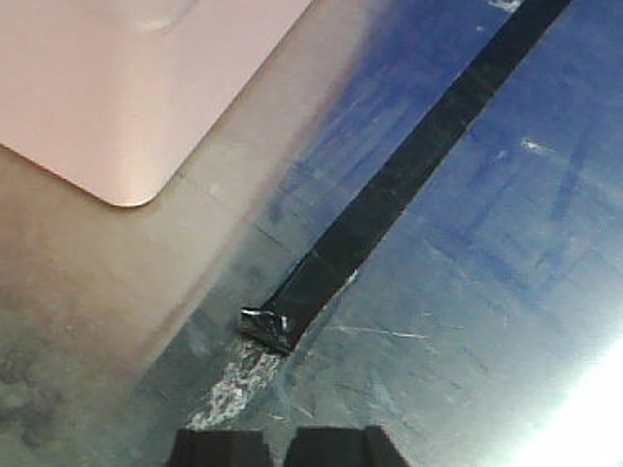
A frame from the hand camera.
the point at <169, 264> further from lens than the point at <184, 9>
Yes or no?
yes

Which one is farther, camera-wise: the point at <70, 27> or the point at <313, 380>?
Measured from the camera, the farther of the point at <70, 27> and the point at <313, 380> is the point at <313, 380>.

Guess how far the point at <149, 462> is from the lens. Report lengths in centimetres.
The photo places the point at <149, 462> at a depth of 20.8 centimetres.

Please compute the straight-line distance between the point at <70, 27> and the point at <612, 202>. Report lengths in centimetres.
Measured in 3D, the distance from the point at <70, 27> to the point at <612, 202> is 19.6 centimetres.

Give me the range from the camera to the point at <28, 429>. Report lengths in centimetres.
Seen from the camera, the point at <28, 429> lies at a depth of 20.6 centimetres.

